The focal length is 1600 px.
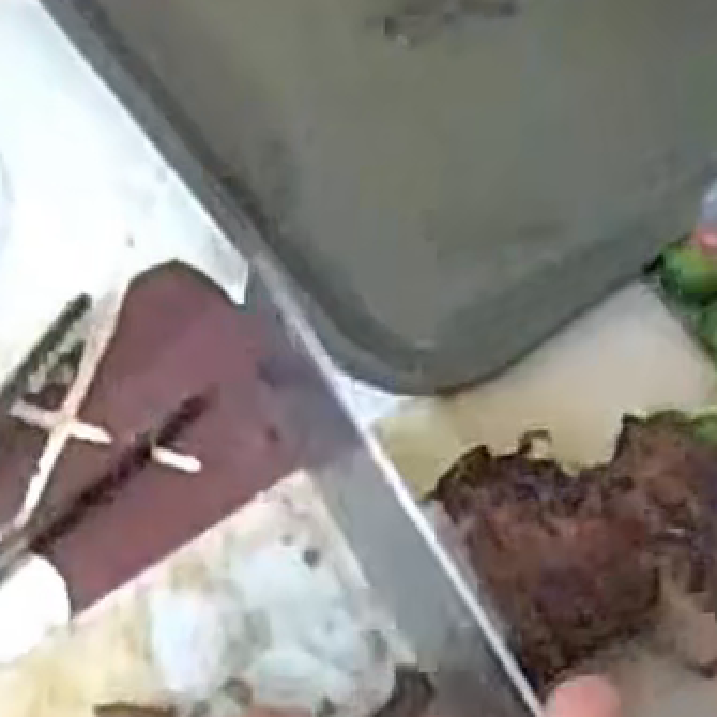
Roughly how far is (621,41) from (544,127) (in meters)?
0.05

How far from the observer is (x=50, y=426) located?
1.859 ft

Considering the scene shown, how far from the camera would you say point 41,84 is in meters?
0.61

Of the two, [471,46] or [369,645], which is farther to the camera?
[471,46]

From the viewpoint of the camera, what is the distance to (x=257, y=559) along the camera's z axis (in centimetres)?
53.8

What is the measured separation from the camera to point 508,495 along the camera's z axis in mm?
503

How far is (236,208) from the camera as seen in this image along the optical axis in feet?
1.91

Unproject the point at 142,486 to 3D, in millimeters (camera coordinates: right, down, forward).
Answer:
(-76, 45, 560)

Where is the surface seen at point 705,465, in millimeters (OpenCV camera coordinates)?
(112, 34, 523)

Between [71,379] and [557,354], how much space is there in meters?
0.17

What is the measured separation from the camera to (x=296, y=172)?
582 mm

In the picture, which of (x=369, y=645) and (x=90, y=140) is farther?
(x=90, y=140)

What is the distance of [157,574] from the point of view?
0.54m

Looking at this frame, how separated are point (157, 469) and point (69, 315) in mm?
65

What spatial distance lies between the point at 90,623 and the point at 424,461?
0.12 meters

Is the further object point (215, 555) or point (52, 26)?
point (52, 26)

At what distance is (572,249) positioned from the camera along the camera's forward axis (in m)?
0.58

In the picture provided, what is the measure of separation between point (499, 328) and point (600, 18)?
0.14 metres

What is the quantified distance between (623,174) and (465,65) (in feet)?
0.24

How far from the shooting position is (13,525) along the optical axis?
1.818 ft

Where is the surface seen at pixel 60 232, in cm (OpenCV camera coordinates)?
(-11.0, -4.7, 59.1)
